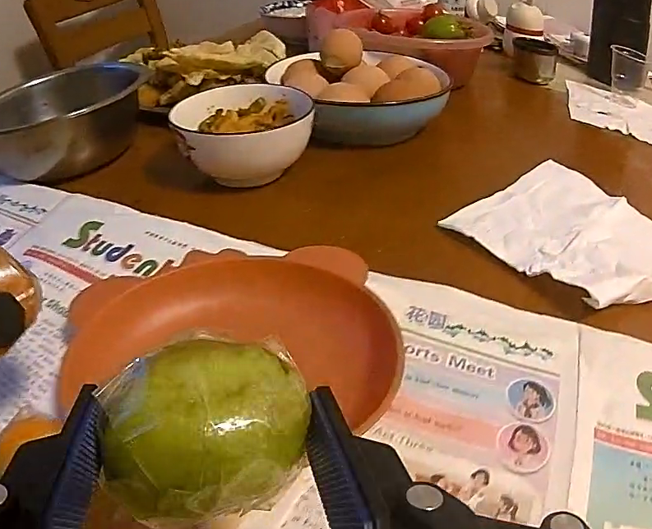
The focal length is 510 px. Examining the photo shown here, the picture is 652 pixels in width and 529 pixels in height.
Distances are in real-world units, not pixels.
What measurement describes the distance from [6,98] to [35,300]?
41.7 cm

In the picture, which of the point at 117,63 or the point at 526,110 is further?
the point at 526,110

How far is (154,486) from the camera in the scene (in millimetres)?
90

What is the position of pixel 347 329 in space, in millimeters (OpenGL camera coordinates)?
(11, -32, -253)

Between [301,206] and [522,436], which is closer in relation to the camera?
[522,436]

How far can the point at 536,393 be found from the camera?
0.780 ft

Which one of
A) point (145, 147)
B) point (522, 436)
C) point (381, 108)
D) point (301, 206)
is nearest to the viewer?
point (522, 436)

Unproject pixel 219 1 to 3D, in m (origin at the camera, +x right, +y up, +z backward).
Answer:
(-0.245, 0.695, -1.178)

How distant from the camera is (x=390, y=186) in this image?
39.7cm

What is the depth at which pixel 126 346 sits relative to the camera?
243 millimetres

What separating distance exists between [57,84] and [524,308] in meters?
0.502

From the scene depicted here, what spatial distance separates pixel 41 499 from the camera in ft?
0.219

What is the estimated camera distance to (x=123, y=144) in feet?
1.432

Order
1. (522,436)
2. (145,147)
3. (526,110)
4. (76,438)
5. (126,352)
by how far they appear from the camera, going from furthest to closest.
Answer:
(526,110) > (145,147) > (126,352) > (522,436) > (76,438)

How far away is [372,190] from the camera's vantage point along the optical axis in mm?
393

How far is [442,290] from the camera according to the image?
29.7 cm

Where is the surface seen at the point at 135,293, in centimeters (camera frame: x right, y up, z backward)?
(-10.0, -1.5, -25.3)

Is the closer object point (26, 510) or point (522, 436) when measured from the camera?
point (26, 510)

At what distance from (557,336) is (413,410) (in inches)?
4.09

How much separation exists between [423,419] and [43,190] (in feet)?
1.177

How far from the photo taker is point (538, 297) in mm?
296

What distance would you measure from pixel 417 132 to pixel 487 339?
0.263m

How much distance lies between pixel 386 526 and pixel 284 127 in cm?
30.9
